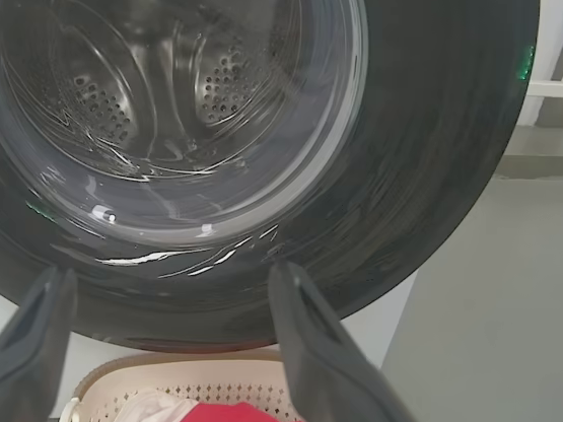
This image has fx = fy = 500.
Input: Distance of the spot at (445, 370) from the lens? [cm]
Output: 83.0 centimeters.
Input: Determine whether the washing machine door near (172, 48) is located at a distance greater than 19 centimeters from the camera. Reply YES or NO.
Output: YES.
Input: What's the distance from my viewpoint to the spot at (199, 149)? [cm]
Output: 49.2 centimeters.
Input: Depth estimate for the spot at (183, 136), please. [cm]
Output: 48.6 centimeters.
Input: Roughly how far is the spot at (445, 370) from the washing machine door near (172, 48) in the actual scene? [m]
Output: 0.659 meters.
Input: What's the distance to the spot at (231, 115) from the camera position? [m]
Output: 0.482 meters.
